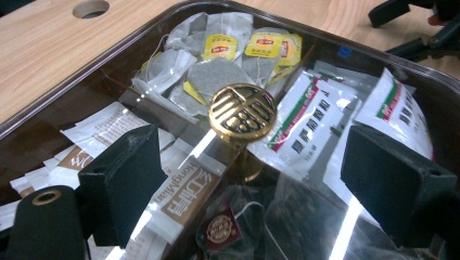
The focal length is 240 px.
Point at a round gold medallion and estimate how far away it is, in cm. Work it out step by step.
Location: (243, 106)
Edge pixels: (208, 113), (276, 113)
Span in pixels = 276 − 208 = 68 px
Actual span ≈ 3.1 cm
Depth = focal length × actual span ÷ span in pixels = 240 × 3.1 ÷ 68 = 10.9 cm
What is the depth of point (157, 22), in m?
0.202
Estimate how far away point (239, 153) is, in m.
0.140
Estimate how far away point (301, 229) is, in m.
0.120
